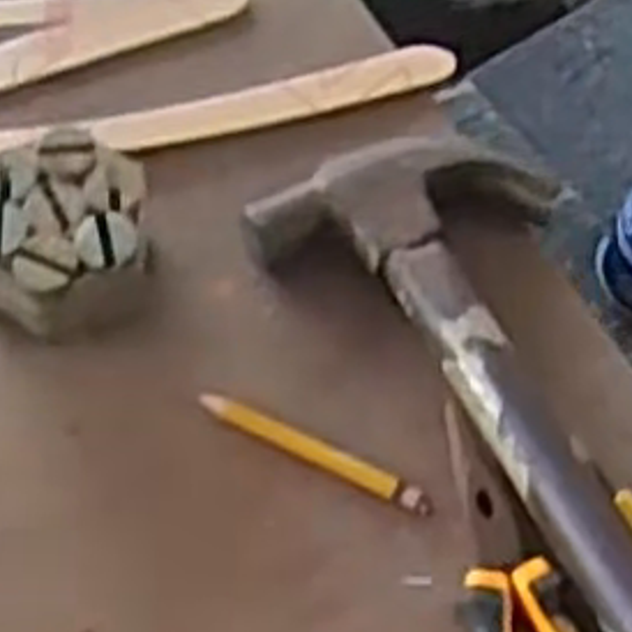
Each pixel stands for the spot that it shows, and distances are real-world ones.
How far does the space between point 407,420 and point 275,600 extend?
0.09m

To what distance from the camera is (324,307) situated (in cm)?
61.8

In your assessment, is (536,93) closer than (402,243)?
No

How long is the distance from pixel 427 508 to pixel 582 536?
6.1cm

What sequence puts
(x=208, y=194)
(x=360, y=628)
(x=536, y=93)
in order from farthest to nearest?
1. (x=536, y=93)
2. (x=208, y=194)
3. (x=360, y=628)

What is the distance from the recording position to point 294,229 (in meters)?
0.61

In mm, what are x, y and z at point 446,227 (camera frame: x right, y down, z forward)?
(54, -37, 612)

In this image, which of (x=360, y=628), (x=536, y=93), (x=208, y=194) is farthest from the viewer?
(x=536, y=93)

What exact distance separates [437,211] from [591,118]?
0.32m

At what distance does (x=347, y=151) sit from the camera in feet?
2.10

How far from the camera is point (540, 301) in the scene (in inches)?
24.39

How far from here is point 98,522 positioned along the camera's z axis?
0.57 m

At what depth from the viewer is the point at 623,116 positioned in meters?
0.91

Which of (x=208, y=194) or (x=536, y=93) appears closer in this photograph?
(x=208, y=194)

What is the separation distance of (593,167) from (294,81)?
0.29 m

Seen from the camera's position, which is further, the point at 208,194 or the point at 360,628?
the point at 208,194

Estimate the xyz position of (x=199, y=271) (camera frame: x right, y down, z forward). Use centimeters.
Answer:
(-4.9, -1.9, 62.1)

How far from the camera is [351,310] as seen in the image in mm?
617

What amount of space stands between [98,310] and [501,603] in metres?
0.20

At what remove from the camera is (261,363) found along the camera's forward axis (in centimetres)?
60.6

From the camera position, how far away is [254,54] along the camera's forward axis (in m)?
0.68

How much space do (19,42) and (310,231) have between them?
0.17m

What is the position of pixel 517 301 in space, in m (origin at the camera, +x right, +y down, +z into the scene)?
(0.083, -0.007, 0.613)
